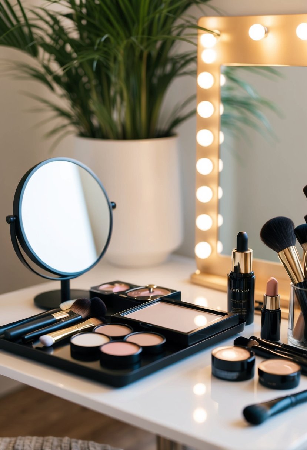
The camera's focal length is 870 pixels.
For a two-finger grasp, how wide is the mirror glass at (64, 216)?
~5.9 inches

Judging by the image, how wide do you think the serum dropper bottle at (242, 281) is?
~1.2 inches

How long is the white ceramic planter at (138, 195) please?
~7.4 inches

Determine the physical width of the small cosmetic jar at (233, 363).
~1.8 inches

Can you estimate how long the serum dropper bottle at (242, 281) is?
~4.4 inches

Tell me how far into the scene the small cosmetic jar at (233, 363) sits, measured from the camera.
~36.3 inches

